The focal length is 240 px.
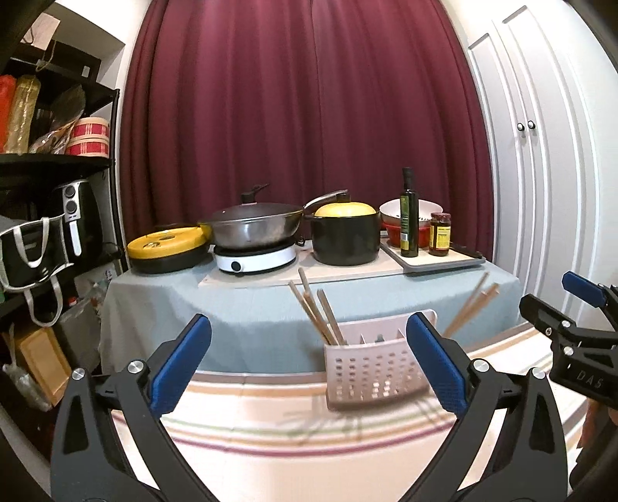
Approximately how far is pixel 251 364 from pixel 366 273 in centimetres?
39.5

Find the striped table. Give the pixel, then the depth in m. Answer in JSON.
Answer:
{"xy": [309, 444], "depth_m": 0.269}

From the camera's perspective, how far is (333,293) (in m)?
0.591

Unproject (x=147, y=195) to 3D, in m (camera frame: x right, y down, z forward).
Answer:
(-0.786, -0.261, 0.942)

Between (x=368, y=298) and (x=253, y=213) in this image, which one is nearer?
(x=368, y=298)

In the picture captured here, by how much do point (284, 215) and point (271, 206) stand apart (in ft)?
0.249

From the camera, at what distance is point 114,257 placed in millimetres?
759

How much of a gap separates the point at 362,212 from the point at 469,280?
1.233 feet

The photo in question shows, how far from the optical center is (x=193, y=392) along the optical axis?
1.224 ft

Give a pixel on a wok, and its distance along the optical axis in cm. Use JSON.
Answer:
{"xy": [257, 228], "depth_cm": 61.2}

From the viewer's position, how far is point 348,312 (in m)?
0.540

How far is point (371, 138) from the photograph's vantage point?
94.6 cm

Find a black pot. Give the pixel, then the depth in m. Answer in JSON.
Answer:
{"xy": [346, 236], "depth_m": 0.671}

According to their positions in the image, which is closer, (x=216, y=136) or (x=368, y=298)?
(x=368, y=298)

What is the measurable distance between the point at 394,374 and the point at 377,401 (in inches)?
2.58

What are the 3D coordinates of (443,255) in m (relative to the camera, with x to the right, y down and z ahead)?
(0.419, 0.017, 0.660)

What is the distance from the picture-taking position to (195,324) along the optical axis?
0.096 m

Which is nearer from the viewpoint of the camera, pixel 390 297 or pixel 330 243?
pixel 390 297

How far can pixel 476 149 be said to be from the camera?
0.789 m

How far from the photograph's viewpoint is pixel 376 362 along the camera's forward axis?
11.99 inches
